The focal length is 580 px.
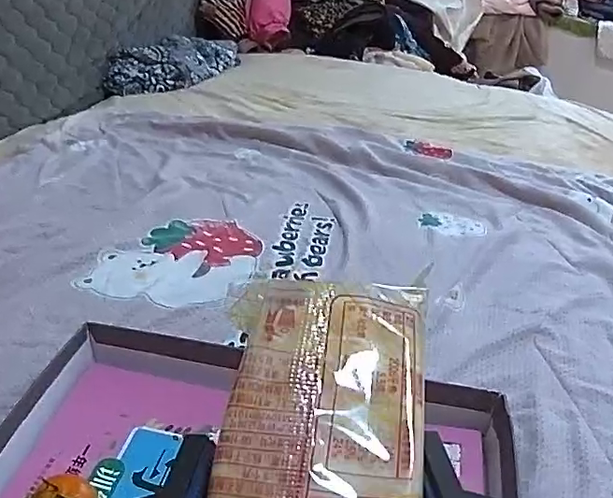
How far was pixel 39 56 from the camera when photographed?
1.01 meters

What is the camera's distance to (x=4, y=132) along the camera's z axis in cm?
93.3

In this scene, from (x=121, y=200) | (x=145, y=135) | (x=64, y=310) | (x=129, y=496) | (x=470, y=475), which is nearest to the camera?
(x=129, y=496)

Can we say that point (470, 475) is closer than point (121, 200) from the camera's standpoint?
Yes

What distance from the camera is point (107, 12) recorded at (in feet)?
3.94

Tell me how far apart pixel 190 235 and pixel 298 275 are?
0.419 ft

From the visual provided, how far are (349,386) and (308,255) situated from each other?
44.0 centimetres

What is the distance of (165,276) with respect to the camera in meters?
0.50

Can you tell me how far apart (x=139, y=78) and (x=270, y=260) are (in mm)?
829

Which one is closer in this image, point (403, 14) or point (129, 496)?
point (129, 496)

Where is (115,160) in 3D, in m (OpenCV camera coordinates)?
(-0.253, -0.121, 0.730)

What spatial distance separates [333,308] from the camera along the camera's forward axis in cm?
11.8

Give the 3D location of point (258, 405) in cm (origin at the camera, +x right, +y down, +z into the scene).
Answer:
(-0.9, 2.9, 10.4)

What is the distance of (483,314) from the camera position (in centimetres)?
48.0

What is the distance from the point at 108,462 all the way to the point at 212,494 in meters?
0.27

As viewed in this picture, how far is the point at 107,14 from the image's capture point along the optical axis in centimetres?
120.1

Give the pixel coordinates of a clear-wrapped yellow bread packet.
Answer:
(323,477)

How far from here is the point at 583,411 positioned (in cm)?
37.8
